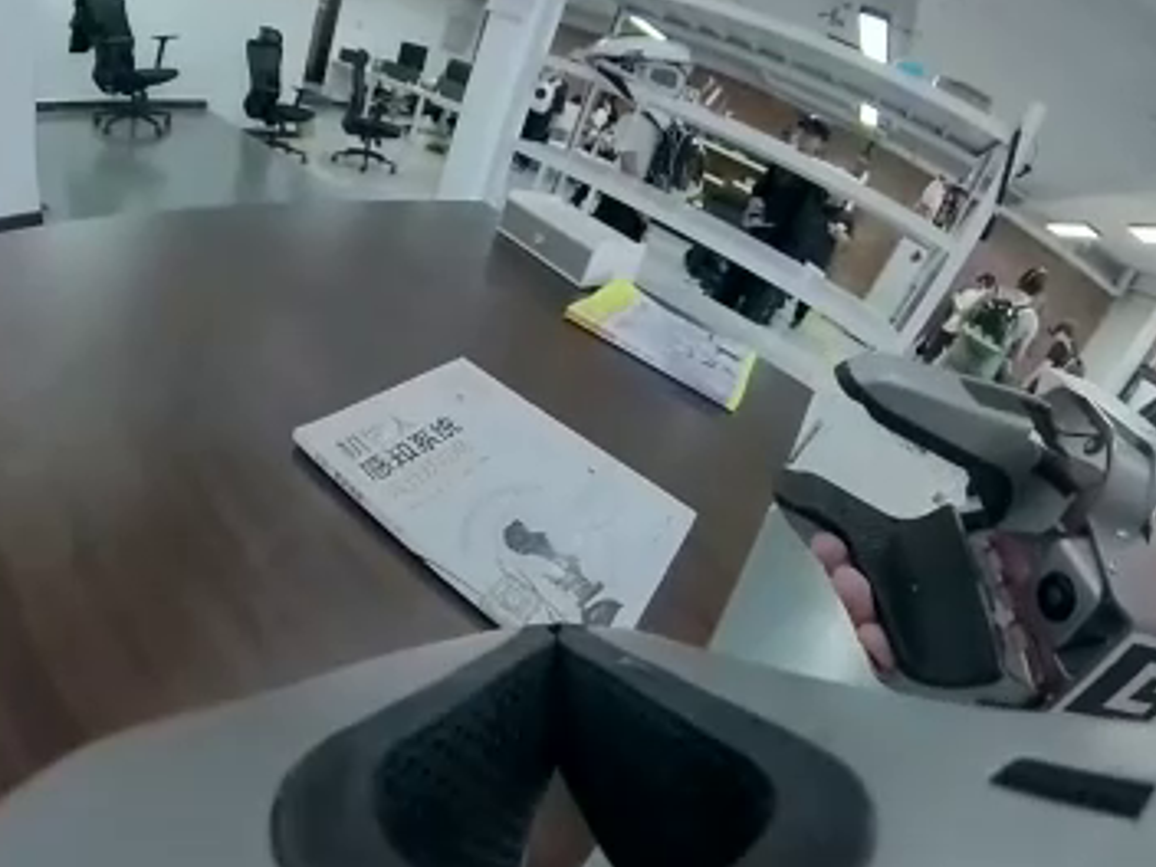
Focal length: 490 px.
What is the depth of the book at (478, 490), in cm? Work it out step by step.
True size ≈ 27.4 cm
Endpoints: (352, 405), (649, 604)
Size in pixels = √((649 - 352)² + (604 - 405)²) = 358 px
Depth = focal length · true size / size in pixels = 490 · 27.4 / 358 = 37.5 cm
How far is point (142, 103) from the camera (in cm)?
303.6
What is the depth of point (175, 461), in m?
0.289
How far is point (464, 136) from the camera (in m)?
2.366
